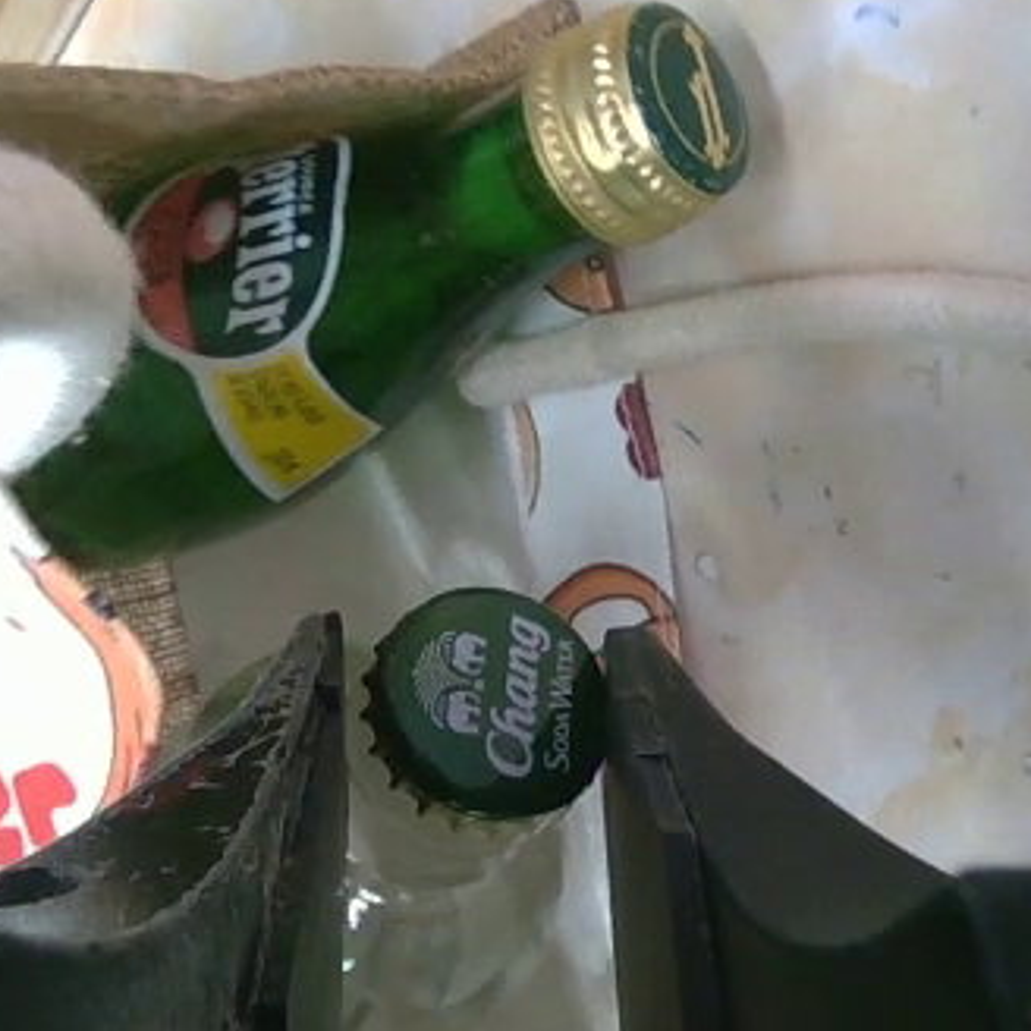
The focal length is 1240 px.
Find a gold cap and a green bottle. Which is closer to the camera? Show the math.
Gold cap: pixel (633, 95), depth ≈ 14.1 cm
Green bottle: pixel (325, 278), depth ≈ 17.2 cm
Depths: 14.1 < 17.2
Closer to the camera: gold cap
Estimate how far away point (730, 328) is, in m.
0.181
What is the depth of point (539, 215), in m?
0.156
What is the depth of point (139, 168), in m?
0.162
